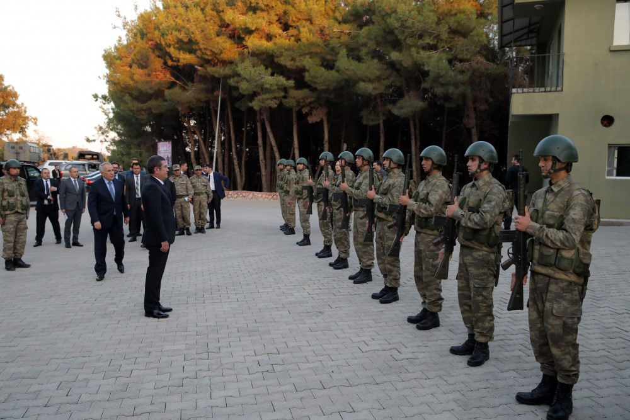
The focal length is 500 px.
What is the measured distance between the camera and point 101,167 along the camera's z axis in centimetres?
830

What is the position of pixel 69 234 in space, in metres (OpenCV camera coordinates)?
(-5.71, 0.57, 11.54)

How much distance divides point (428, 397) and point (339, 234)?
5057 millimetres

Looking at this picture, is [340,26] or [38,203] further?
[340,26]

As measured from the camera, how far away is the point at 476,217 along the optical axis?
4.35 m

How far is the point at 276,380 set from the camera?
4.15 meters

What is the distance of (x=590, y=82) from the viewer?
14516 mm

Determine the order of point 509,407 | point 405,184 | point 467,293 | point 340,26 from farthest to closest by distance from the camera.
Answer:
point 340,26, point 405,184, point 467,293, point 509,407

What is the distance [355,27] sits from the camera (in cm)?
2331

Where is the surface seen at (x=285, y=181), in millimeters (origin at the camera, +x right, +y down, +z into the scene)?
(-803, -761, 13312)

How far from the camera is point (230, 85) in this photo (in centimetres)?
2870

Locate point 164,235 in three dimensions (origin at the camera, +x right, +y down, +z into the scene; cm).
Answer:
(-178, 31, 586)

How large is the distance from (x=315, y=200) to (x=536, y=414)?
25.9ft

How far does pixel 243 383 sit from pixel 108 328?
227 centimetres

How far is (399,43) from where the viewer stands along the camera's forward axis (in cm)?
2177

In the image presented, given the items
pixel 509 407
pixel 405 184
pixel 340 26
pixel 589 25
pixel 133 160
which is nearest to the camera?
pixel 509 407

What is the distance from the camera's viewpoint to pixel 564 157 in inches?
142

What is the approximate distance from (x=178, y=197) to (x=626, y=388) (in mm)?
11102

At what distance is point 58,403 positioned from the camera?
12.3 feet

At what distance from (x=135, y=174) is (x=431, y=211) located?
320 inches

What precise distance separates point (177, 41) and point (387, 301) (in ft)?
79.0

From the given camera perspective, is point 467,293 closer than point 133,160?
Yes

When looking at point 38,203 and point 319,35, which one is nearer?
point 38,203
